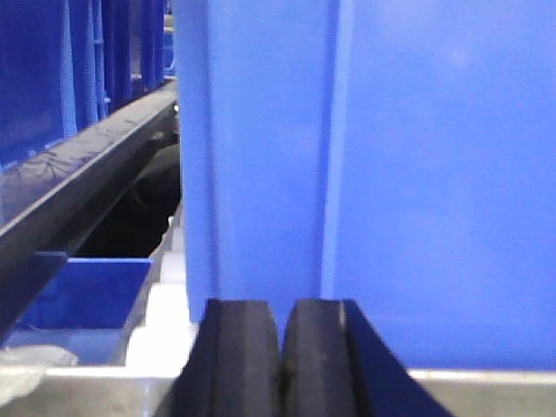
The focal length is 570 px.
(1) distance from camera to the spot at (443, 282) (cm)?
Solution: approx. 16.4 cm
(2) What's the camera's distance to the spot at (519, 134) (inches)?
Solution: approx. 5.9 in
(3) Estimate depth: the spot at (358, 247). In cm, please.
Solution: approx. 16.5 cm
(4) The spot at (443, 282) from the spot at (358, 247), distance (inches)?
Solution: approx. 1.0 in
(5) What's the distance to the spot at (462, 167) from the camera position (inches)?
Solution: approx. 6.0 in
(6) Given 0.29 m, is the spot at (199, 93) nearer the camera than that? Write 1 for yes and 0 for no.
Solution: 1
